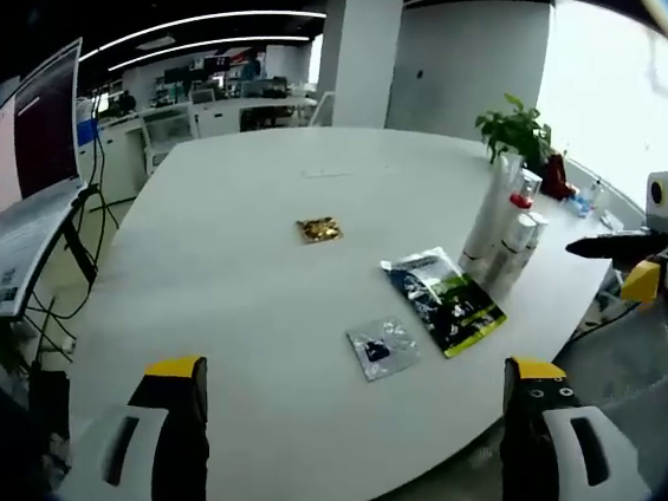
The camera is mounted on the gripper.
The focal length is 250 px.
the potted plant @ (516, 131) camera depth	71.3 cm.
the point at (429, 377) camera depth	21.4 cm.
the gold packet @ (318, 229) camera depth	40.1 cm.
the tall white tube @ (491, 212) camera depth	26.9 cm.
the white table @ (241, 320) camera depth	25.8 cm.
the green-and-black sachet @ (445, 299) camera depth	29.2 cm.
